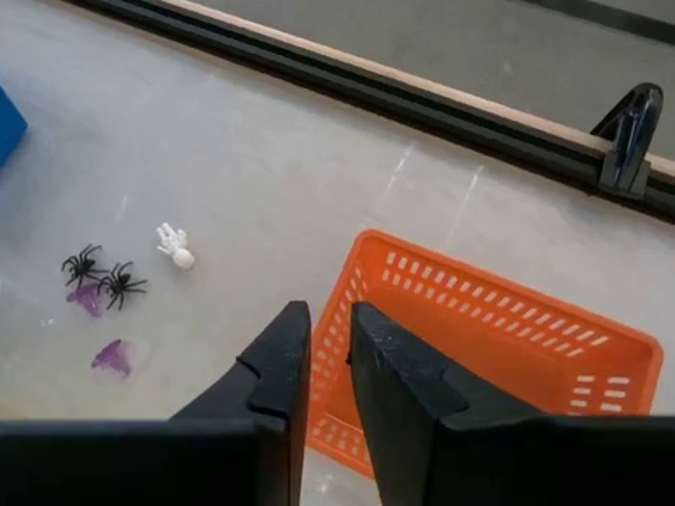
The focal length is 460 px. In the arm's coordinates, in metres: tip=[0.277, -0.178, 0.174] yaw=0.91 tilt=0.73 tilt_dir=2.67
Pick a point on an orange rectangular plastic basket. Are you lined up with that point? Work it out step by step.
Orange rectangular plastic basket: at (509, 346)
Going straight down, the gripper lands at: (362, 383)
Error right in the picture ≈ 0.087 m
Error up in the picture ≈ 0.020 m
Picture right, in the arm's axes = (cos(yaw), sin(yaw)) = (cos(0.91), sin(0.91)) = (0.614, 0.790)
Picture up, in the arm's axes = (-sin(yaw), cos(yaw)) = (-0.790, 0.614)
Move = error right × picture right + error up × picture up = 0.087 × (0.614, 0.790) + 0.020 × (-0.790, 0.614) = (0.038, 0.081) m
Target = tip + move = (0.277, -0.178) + (0.038, 0.081) = (0.315, -0.097) m
Length of the move = √(0.038² + 0.081²) = 0.089 m
Lined up (within 0.02 m)? 0.089 ≥ 0.02, so no
